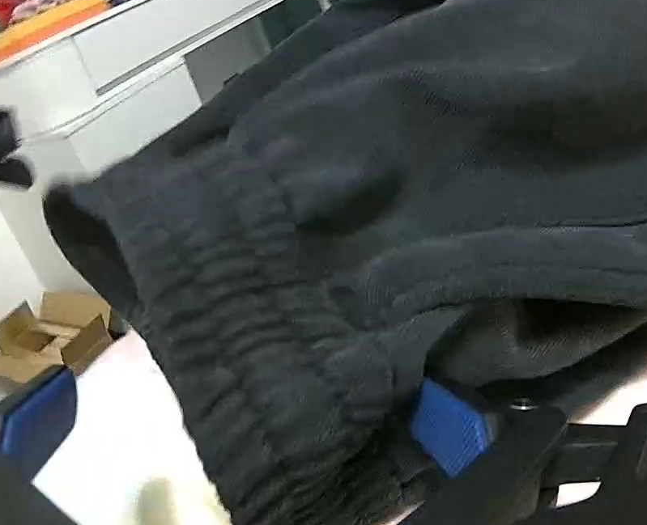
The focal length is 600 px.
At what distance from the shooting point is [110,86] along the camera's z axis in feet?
3.69

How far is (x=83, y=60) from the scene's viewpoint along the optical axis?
1058 mm

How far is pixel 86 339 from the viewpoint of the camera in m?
1.20

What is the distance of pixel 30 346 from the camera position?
4.295ft
